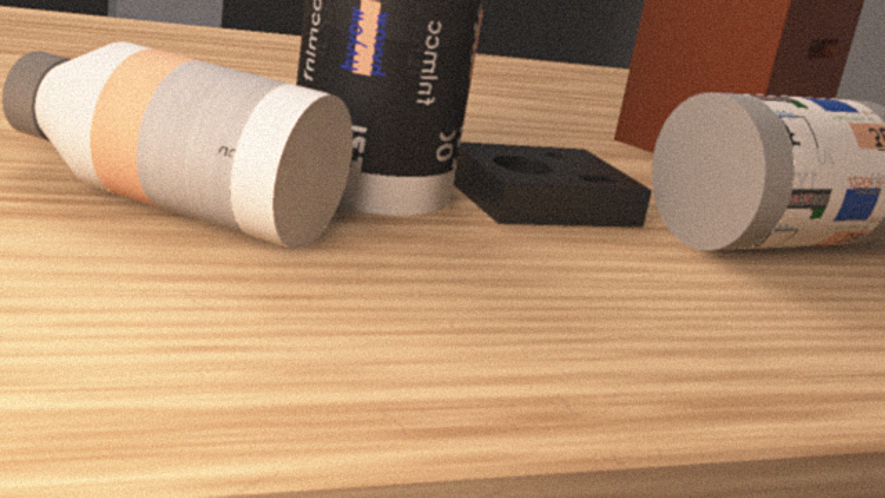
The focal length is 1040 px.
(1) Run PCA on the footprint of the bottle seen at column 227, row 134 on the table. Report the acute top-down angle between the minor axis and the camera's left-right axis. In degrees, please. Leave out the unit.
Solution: 71
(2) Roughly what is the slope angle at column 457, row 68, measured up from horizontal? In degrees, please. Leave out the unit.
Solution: 90
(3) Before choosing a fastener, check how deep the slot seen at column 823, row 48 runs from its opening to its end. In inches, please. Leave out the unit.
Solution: 0.3
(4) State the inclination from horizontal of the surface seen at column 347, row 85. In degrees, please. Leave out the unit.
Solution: 90
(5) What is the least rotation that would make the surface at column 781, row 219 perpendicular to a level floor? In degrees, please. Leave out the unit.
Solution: 17
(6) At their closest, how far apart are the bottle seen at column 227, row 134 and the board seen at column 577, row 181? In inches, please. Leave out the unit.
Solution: 2.6
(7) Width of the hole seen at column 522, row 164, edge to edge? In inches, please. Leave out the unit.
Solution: 1.0
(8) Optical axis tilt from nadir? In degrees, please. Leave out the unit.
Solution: 70
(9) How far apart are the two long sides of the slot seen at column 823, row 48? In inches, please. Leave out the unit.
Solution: 0.4
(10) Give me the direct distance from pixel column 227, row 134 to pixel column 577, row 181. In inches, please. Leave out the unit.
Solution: 6.0
